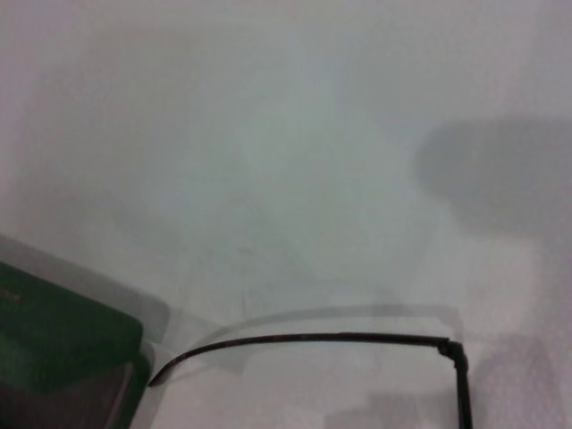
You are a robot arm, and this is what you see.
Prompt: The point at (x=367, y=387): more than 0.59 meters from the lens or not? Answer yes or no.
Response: no

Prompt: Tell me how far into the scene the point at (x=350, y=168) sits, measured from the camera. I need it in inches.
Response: 11 inches

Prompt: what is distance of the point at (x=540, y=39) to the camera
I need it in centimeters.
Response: 28 centimeters

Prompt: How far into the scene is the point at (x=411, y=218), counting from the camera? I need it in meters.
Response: 0.27 meters

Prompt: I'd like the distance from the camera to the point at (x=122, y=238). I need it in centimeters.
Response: 31 centimeters

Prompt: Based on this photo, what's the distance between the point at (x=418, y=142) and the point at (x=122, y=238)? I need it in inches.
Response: 7 inches

